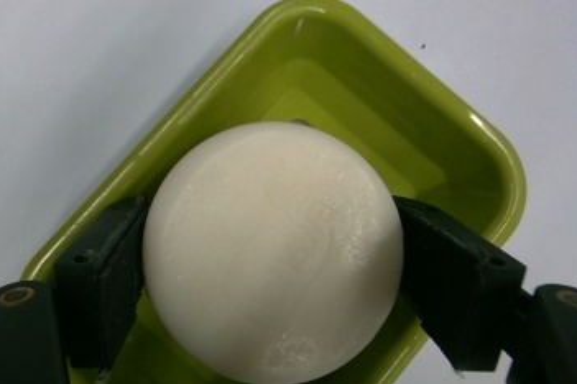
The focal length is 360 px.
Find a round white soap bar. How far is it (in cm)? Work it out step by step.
Position in the image: (272, 258)
Edges: (143, 254), (401, 254)
Span in pixels = 401 - 143 = 258 px
Real span: about 5.7 cm
Depth = focal length * real span / span in pixels = 360 * 5.7 / 258 = 8.0 cm
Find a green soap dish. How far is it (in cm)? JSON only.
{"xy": [313, 68], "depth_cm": 12.1}
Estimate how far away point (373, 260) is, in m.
0.076
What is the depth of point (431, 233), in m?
0.079
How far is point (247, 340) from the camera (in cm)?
7.5
